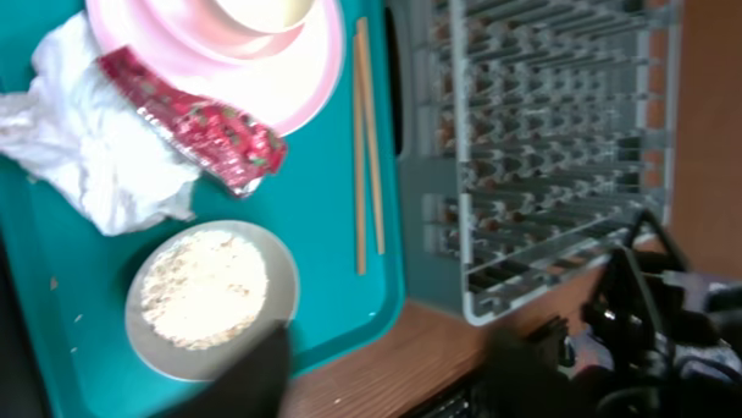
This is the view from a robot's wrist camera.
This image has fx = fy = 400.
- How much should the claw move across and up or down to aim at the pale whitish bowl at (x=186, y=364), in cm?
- left 15.3 centimetres, down 16.7 centimetres
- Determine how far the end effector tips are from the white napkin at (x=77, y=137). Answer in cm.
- 26.2 centimetres
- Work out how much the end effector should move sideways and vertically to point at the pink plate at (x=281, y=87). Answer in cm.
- left 9.6 centimetres, up 0.8 centimetres
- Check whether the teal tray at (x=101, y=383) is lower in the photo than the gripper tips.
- yes
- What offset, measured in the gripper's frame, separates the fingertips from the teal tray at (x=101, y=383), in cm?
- left 21.4 centimetres, down 17.7 centimetres, forward 12.9 centimetres
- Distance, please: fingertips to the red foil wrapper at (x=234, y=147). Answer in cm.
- 24.1 centimetres
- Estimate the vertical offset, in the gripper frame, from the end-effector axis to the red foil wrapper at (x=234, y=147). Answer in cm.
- down 2.2 centimetres
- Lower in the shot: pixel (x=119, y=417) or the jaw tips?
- pixel (x=119, y=417)
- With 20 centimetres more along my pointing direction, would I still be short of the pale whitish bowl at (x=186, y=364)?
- no
